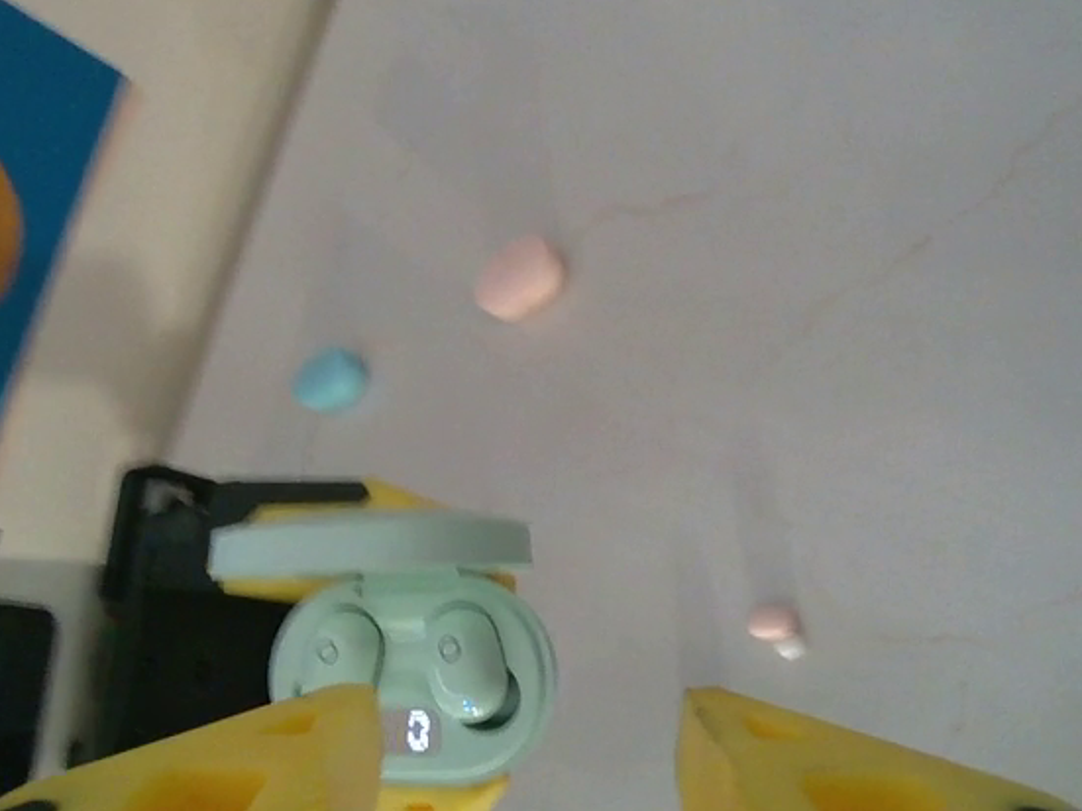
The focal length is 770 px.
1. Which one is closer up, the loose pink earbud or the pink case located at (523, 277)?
The loose pink earbud.
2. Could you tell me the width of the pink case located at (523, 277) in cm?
About 5.7 cm.
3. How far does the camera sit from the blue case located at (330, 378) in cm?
About 56.4 cm.
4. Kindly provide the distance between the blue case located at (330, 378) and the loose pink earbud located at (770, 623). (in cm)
About 35.5 cm.
